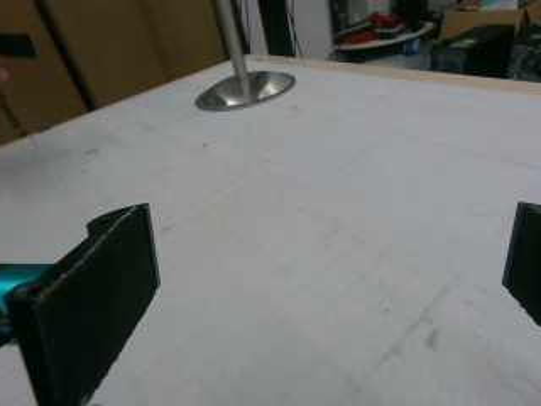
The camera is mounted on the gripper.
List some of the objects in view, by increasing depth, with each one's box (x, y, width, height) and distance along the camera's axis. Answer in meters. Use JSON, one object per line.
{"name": "round metal stand", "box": [196, 0, 100, 112], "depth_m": 0.513}
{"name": "black box", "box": [431, 24, 83, 54], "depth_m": 1.541}
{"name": "cardboard box", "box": [39, 0, 186, 108], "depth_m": 1.689}

